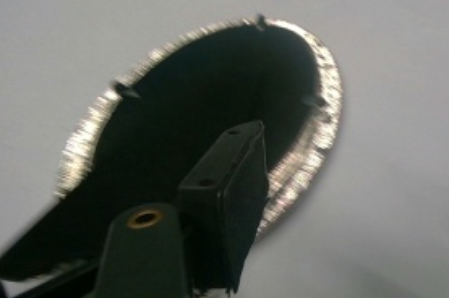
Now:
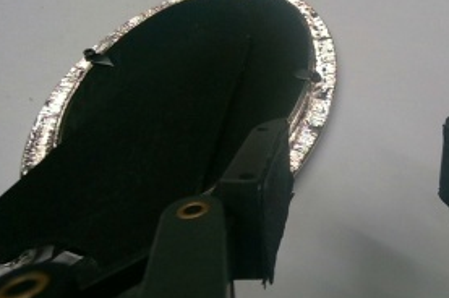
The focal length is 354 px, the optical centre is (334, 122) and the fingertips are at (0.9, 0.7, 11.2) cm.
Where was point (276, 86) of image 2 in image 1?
[284, 112]
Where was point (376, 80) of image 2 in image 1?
[382, 105]
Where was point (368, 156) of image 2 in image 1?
[376, 176]
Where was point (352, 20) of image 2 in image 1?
[357, 48]
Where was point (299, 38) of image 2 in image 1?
[305, 66]
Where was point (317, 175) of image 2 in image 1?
[325, 196]
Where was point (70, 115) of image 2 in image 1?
[102, 143]
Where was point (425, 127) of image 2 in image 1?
[436, 145]
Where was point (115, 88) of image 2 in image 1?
[141, 117]
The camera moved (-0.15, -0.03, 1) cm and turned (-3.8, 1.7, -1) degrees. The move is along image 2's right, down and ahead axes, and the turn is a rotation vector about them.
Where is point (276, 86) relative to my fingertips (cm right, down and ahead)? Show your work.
In image 1: (284, 112)
Lens distortion: small
Corrected for the turn = (284, 112) rotated by (3.8, -1.7, 1) degrees = (273, 87)
Shift in x = 273 - 276 = -3 px, too small to triangulate
Depth ≈ 18.0 cm
Right of the camera = (x - centre x) × depth / focal length = (276 - 334) × 18.0 / 354 = -2.9 cm
Down from the camera = (y - centre y) × depth / focal length = (86 - 122) × 18.0 / 354 = -1.8 cm
Offset = (right, down, depth) - fingertips = (-2.9, -1.8, 18.0) - (0.9, 0.7, 11.2) = (-3.8, -2.5, 6.8) cm
Between the fingers? no
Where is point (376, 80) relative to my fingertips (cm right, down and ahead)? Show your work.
In image 1: (382, 105)
Lens distortion: small
Corrected for the turn = (382, 105) rotated by (3.8, -1.7, 1) degrees = (372, 82)
Shift in x = 372 - 376 = -4 px, too small to triangulate
Depth ≈ 18.9 cm
Right of the camera = (x - centre x) × depth / focal length = (376 - 334) × 18.9 / 354 = 2.2 cm
Down from the camera = (y - centre y) × depth / focal length = (80 - 122) × 18.9 / 354 = -2.2 cm
Offset = (right, down, depth) - fingertips = (2.2, -2.2, 18.9) - (0.9, 0.7, 11.2) = (1.3, -2.9, 7.7) cm
Between the fingers? no
